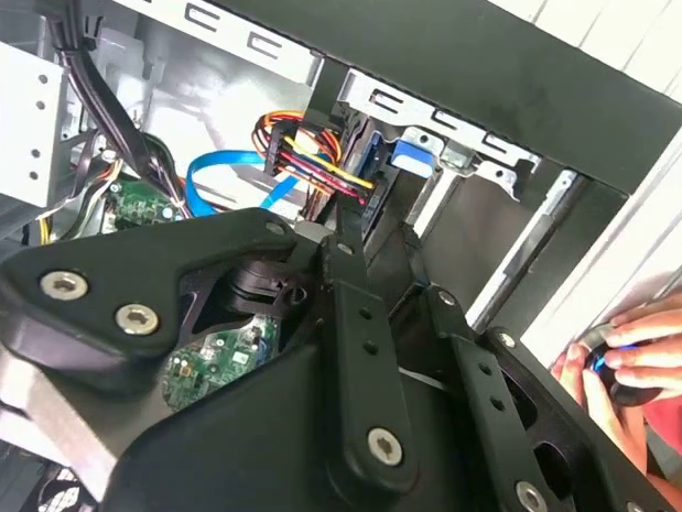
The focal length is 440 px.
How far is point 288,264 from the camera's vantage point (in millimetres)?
107

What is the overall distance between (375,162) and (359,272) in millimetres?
94

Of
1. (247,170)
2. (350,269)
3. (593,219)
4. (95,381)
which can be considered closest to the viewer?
(95,381)

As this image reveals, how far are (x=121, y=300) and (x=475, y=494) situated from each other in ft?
0.209

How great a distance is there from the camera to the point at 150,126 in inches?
12.98

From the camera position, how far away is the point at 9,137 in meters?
0.172

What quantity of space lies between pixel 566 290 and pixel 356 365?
38.5 centimetres

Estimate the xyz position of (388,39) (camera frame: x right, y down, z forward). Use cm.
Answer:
(1.6, -7.4, 14.8)

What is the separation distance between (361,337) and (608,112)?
13.7 cm

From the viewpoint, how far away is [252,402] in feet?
0.222

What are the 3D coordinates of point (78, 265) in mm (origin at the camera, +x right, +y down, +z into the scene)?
(-43, 2, 70)

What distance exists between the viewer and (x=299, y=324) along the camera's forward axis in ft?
0.366

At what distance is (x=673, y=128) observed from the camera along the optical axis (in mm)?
159

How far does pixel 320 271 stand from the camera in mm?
108

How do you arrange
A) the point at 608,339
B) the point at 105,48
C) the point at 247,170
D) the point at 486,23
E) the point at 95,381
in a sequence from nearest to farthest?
the point at 95,381 < the point at 486,23 < the point at 105,48 < the point at 247,170 < the point at 608,339

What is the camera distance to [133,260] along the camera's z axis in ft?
0.255

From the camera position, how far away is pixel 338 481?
6.0 cm

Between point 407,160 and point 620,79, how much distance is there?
0.079 m

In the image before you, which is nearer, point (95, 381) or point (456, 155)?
point (95, 381)

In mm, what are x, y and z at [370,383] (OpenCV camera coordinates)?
(5, 21, 72)

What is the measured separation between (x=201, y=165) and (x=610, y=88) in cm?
16.8

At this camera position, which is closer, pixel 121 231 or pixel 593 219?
pixel 121 231

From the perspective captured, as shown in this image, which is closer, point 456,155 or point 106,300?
point 106,300
